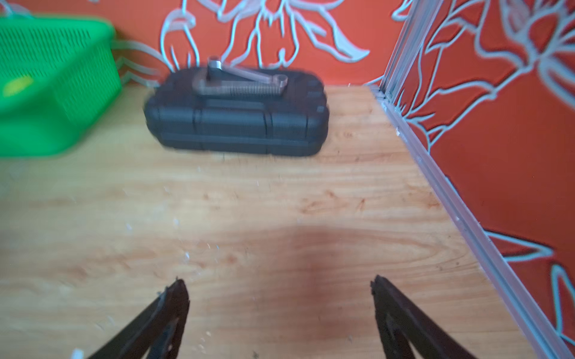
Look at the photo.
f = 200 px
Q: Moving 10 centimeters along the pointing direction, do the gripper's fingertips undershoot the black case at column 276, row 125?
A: yep
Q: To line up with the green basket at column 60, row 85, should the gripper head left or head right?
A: left
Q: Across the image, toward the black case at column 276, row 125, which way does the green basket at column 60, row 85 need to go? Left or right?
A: right
